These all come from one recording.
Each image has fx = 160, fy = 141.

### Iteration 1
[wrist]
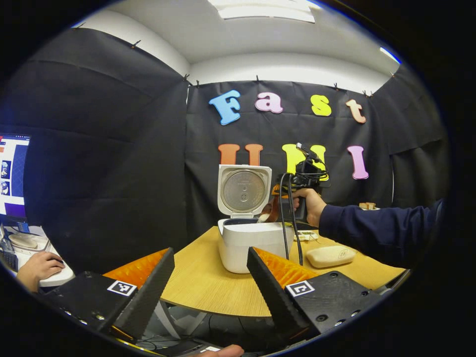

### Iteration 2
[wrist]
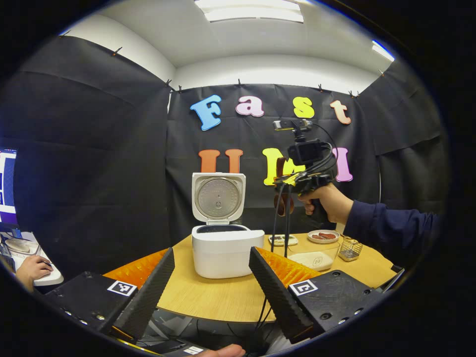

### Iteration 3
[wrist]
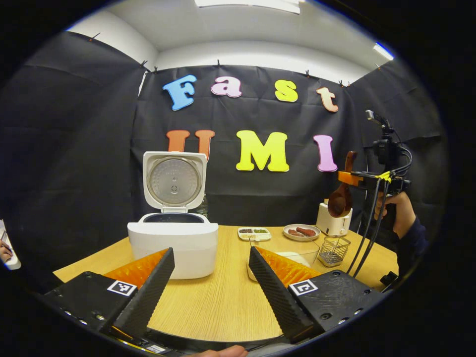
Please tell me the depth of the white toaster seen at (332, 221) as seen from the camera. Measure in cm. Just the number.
64.1
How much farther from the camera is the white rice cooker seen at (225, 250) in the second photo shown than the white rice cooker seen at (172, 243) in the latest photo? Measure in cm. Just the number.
9.5
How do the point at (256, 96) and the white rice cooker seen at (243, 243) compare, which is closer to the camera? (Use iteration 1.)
white rice cooker seen at (243, 243)
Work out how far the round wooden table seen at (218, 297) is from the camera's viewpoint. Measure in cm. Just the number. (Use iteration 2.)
29.5
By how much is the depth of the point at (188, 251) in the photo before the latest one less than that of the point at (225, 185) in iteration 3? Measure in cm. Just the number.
35.5
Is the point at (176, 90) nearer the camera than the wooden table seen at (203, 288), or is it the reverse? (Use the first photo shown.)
wooden table seen at (203, 288)
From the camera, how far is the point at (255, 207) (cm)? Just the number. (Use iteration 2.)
105.4
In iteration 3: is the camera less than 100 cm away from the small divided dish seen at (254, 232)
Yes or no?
yes
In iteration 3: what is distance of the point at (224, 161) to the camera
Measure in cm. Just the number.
97.4
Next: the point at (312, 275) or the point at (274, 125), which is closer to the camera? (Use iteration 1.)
point at (312, 275)
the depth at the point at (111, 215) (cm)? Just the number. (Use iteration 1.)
57.0
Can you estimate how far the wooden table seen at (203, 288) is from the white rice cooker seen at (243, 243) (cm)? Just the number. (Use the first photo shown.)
17.4
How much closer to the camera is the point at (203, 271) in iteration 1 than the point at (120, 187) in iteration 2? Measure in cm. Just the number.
32.0
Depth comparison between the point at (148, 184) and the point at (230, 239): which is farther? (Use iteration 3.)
point at (230, 239)
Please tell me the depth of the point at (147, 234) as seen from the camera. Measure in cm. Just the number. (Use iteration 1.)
77.0
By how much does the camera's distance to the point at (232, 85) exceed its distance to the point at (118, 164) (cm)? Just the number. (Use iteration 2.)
47.8
